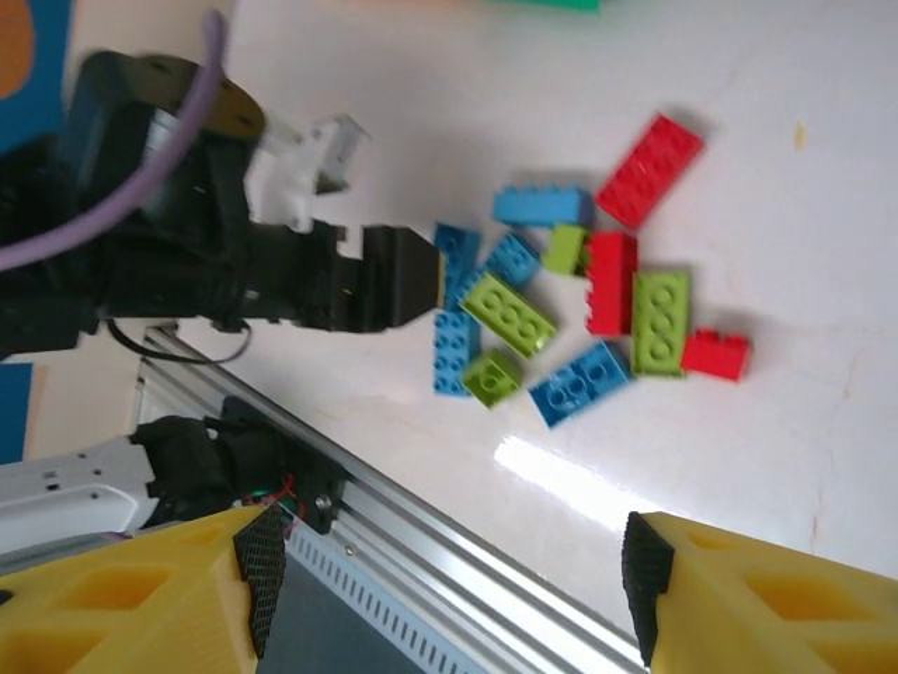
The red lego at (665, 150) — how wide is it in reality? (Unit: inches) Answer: Around 1.2 inches.
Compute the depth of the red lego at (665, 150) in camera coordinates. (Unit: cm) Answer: Around 32.7 centimeters.
